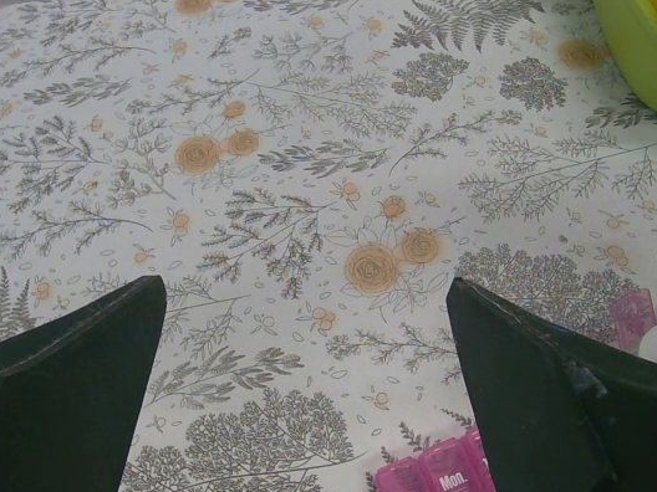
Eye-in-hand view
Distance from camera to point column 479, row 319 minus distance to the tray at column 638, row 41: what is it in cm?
-25.1 cm
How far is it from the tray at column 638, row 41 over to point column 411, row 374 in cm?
31.1 cm
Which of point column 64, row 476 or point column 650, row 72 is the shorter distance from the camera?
point column 64, row 476
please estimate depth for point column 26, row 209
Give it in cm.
40.1 cm
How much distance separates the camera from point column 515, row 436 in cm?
10.7 cm
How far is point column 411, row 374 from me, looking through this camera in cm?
33.0 cm
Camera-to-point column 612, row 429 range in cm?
7.3 cm
